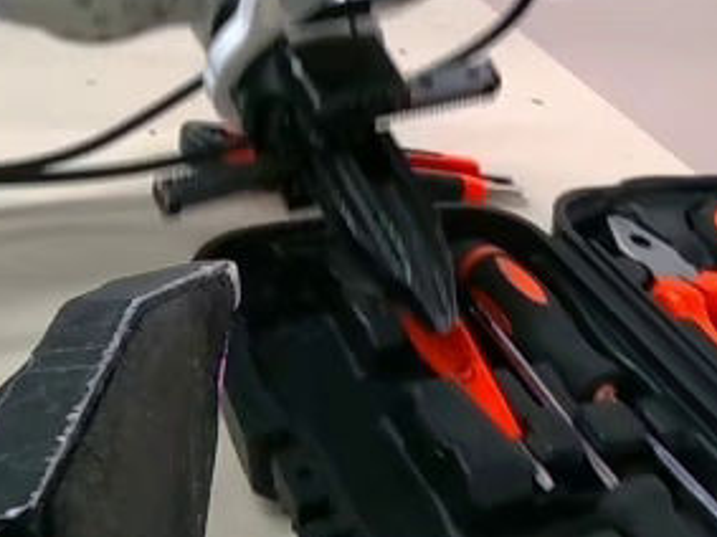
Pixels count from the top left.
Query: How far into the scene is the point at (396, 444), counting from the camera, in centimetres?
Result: 30.5 centimetres
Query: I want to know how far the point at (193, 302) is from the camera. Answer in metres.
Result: 0.093 metres
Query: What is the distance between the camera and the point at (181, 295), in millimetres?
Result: 90 millimetres
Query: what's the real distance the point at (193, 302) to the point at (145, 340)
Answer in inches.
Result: 0.6 inches
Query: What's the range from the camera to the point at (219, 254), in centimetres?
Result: 35.5 centimetres
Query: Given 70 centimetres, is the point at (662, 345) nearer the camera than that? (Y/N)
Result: Y
